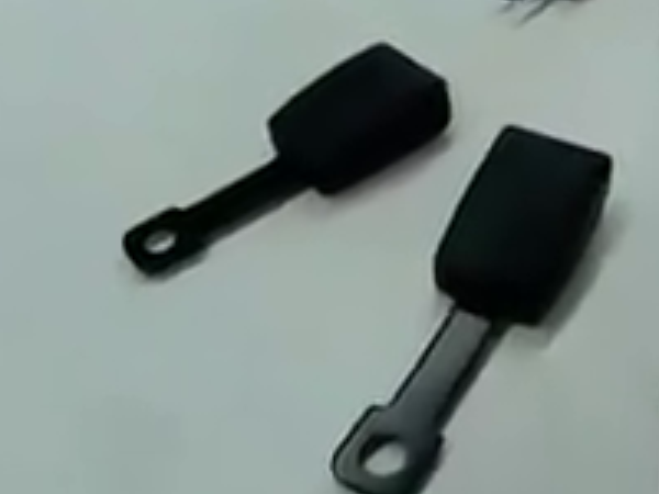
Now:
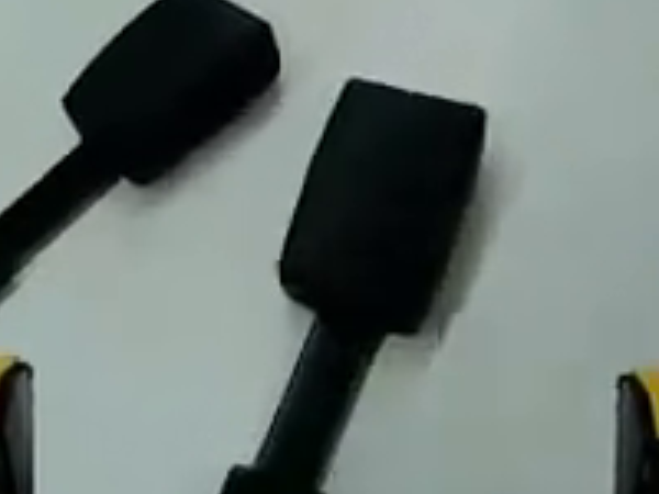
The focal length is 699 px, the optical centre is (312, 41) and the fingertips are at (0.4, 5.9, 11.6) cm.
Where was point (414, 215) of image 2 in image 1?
[547, 232]
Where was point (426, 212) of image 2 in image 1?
[557, 230]
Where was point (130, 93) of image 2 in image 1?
[325, 123]
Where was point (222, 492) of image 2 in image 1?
[355, 426]
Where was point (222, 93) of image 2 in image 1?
[402, 132]
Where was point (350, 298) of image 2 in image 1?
[486, 291]
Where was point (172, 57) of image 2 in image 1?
[364, 100]
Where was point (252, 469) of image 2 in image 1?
[384, 411]
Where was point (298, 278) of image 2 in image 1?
[446, 271]
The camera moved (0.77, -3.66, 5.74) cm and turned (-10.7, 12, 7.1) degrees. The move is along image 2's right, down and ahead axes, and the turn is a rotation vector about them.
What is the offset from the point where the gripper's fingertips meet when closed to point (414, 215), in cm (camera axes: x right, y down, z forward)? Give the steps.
Same point in image 1: (547, 232)
Lens distortion: significant, but it mostly cancels in the depth
With the camera's turn undone = (547, 232) rotated by (10.7, -12, -7.1) degrees = (400, 72)
Parallax in y = 72 - 215 = -143 px
Pixels from centre = 72 - 41 = 31 px
Depth = (focal length * move down - pixels from centre * move ahead) / parallax = (699 * (-3.66) - 31 * 5.74) / (-143) = (-2558.34 - 177.94) / (-143) = -2736.28 / (-143) = 19.1 cm
Right of the camera: about 2.9 cm
Down from the camera: about 4.9 cm
From the fingertips = (right, down, depth) - fingertips = (2.9, 4.9, 19.1) - (0.4, 5.9, 11.6) = (2.5, -1.0, 7.5) cm
Would the fingertips close on that exact spot? no
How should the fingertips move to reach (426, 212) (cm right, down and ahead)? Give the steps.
Same point in image 1: (557, 230)
Lens distortion: significant, but it mostly cancels in the depth
With the camera's turn undone = (557, 230) rotated by (10.7, -12, -7.1) degrees = (409, 69)
Parallax in y = 69 - 212 = -143 px
Pixels from centre = 69 - 41 = 28 px
Depth = (focal length * move down - pixels from centre * move ahead) / parallax = (699 * (-3.66) - 28 * 5.74) / (-143) = (-2558.34 - 160.72) / (-143) = -2719.06 / (-143) = 19.0 cm
Right of the camera: about 3.2 cm
Down from the camera: about 4.8 cm
From the fingertips = (right, down, depth) - fingertips = (3.2, 4.8, 19.0) - (0.4, 5.9, 11.6) = (2.8, -1.1, 7.4) cm
Would the fingertips close on that exact spot? no
